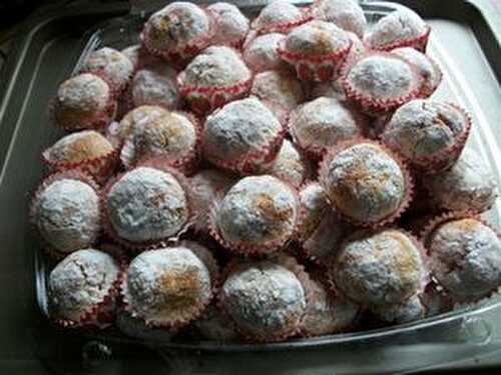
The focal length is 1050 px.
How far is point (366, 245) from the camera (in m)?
0.42
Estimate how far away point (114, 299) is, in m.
0.43
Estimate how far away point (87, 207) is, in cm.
45.3
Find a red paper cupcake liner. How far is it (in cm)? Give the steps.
Location: (393, 156)
Endpoints: (329, 151), (406, 209)
Size in pixels = √((406 - 329)² + (209 - 151)²) = 96 px
Physical size ≈ 4.1 cm
Distance from the camera = focal length · physical size / size in pixels = 1050 · 4.1 / 96 = 44.8 cm
